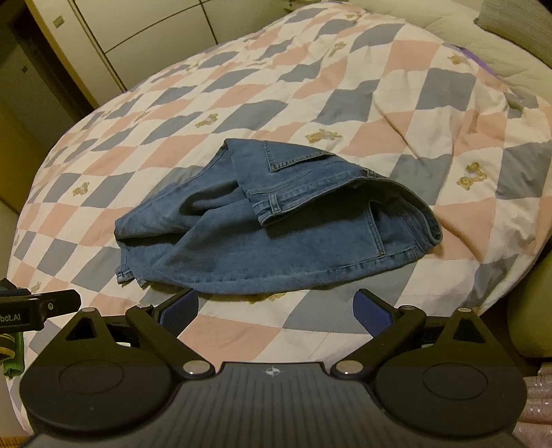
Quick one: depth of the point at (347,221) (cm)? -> approximately 40.2 cm
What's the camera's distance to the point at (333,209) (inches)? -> approximately 16.2 in
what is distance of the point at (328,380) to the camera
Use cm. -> approximately 5.3 cm
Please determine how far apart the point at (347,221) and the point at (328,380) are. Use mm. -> approximately 369 mm
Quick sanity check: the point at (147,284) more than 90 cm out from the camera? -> no
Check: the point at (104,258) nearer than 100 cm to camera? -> yes
